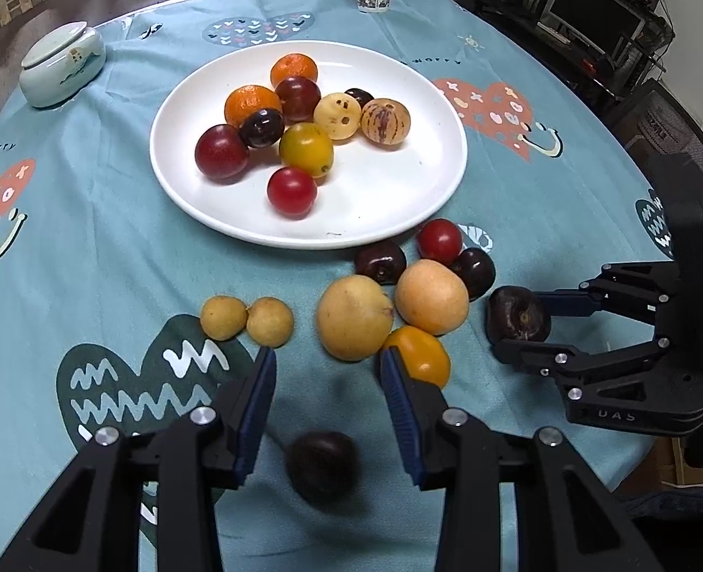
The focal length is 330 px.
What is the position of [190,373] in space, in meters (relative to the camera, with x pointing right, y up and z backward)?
(-0.091, -0.051, -0.169)

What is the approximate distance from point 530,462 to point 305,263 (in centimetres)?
17.1

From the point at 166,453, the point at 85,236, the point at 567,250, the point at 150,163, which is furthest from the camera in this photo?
the point at 567,250

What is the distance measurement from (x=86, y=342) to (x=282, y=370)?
0.434ft

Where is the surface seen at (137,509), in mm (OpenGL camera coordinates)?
(-52, -57, -55)

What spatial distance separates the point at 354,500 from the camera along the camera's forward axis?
0.506ft

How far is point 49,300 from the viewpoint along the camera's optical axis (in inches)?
6.42

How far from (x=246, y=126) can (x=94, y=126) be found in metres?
0.204

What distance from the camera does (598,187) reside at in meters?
0.297

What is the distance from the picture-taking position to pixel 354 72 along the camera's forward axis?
11.24 inches

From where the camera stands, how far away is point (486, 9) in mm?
878

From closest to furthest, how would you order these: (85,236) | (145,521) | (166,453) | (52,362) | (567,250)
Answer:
1. (166,453)
2. (145,521)
3. (52,362)
4. (85,236)
5. (567,250)

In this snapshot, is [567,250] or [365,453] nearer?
[365,453]

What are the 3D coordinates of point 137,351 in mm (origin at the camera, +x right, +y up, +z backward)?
(-128, -42, -166)

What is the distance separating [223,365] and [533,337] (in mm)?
190

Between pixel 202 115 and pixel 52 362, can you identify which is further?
pixel 202 115

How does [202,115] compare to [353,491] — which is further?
[202,115]

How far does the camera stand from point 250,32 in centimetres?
33.8

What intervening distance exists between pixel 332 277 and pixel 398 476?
12.8 cm

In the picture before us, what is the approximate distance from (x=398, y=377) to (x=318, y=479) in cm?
9.4

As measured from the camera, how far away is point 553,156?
0.305m

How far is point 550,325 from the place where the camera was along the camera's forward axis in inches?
7.59

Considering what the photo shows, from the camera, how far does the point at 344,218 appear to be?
0.221 m
